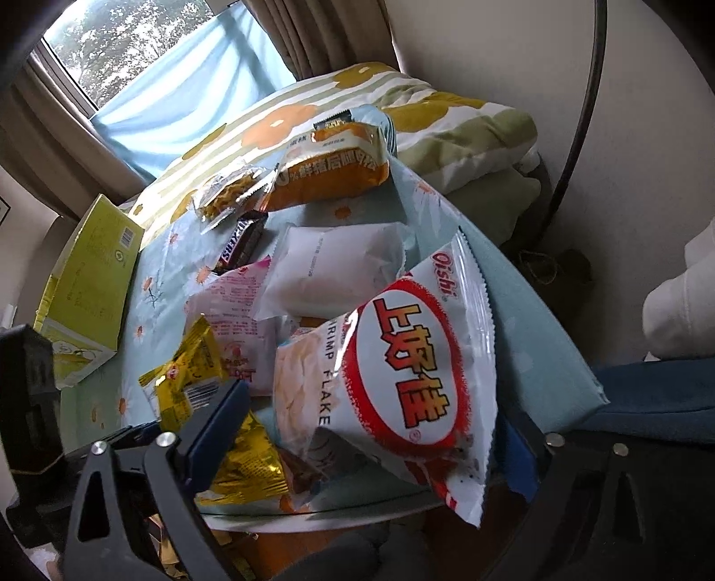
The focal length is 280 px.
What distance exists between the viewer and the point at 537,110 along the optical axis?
43.5 cm

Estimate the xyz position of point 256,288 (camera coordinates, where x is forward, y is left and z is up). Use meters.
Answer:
(0.191, 0.074, 0.011)

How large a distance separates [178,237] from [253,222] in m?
0.166

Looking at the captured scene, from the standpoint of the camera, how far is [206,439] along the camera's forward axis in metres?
0.068

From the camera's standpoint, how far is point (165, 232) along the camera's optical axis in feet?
1.098

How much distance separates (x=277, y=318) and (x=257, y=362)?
0.109 feet

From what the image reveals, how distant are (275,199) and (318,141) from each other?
0.062 m

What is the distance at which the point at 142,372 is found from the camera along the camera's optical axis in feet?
0.748

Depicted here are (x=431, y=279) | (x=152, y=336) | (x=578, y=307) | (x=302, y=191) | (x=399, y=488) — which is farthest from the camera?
(x=578, y=307)

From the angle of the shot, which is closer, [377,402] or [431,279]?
[377,402]

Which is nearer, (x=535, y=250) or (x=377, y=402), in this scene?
(x=377, y=402)

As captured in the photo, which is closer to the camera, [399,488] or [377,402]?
[377,402]

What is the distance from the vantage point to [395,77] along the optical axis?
2.111ft

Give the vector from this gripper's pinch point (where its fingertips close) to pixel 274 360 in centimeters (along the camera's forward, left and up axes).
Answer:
(4.7, 5.7, -0.2)

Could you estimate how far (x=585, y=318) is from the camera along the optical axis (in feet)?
1.594

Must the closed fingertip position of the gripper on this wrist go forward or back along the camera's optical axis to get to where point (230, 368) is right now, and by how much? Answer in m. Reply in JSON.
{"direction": "forward", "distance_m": 0.034}

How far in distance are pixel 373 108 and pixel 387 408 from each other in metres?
0.333

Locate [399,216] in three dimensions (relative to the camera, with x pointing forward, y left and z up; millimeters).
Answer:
(201, -32, 67)

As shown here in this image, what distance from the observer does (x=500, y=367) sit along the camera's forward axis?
0.318 feet

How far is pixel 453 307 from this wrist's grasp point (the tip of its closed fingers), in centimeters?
6.0

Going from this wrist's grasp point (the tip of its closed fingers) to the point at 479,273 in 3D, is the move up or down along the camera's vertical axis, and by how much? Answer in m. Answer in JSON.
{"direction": "up", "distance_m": 0.048}

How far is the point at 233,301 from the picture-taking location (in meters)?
0.180

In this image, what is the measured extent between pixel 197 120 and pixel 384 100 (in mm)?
1110

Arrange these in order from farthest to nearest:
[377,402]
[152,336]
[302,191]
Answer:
[152,336] > [302,191] > [377,402]

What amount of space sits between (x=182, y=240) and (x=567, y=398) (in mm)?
396

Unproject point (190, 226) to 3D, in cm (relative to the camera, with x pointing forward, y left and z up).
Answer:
(30.8, 22.5, 10.4)

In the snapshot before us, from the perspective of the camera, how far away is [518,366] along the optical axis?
91 mm
